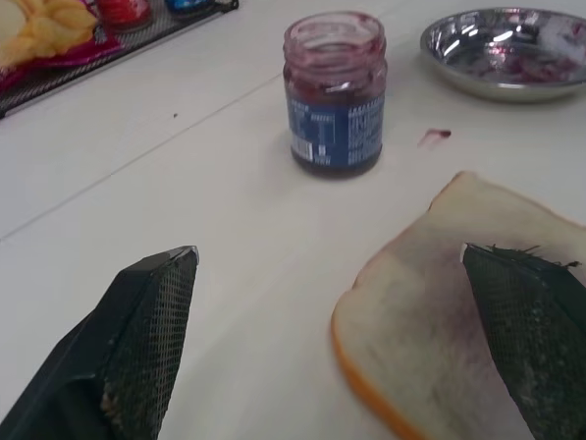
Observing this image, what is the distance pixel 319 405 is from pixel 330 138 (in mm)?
138

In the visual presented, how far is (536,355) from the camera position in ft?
0.232

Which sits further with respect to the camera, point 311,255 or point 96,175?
point 96,175

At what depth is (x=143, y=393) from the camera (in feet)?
0.220

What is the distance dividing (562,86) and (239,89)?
244 millimetres

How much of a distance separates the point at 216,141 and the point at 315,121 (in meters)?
0.100

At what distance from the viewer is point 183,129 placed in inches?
12.03

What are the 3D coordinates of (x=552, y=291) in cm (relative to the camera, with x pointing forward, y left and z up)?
(6.7, -4.6, -1.3)

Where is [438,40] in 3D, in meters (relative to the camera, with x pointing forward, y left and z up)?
(0.324, -0.122, 0.150)

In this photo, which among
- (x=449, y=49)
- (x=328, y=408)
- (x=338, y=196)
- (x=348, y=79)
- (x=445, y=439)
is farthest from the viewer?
(x=449, y=49)

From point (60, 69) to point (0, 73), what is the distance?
0.180 feet

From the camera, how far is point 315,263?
203mm

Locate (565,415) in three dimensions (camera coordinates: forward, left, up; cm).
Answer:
(6.4, -4.6, -3.3)

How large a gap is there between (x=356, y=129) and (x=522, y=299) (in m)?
0.158

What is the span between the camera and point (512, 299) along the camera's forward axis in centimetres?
7.9

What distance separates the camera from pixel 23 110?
1.153ft

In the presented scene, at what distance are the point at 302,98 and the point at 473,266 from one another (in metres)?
0.142

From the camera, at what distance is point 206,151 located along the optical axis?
0.281 metres

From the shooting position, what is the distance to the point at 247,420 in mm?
152

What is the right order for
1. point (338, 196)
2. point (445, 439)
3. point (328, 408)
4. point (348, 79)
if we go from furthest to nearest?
point (338, 196) > point (348, 79) > point (328, 408) > point (445, 439)

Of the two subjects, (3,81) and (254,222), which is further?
(3,81)

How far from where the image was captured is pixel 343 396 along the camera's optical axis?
155mm

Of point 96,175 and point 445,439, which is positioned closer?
point 445,439
